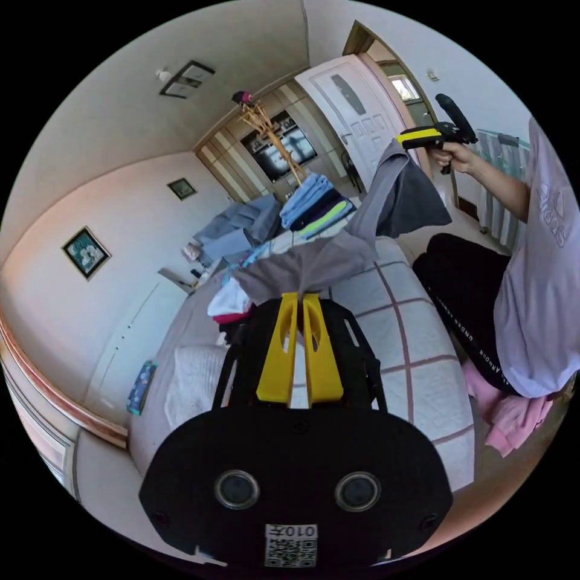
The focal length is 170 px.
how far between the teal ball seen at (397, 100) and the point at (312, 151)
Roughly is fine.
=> I don't see any teal ball in this image.
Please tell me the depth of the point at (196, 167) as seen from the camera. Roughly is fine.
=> Roughly 9 feet from the viewpoint.
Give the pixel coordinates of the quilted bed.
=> (417, 362)
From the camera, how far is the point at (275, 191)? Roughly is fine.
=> Around 12 feet.
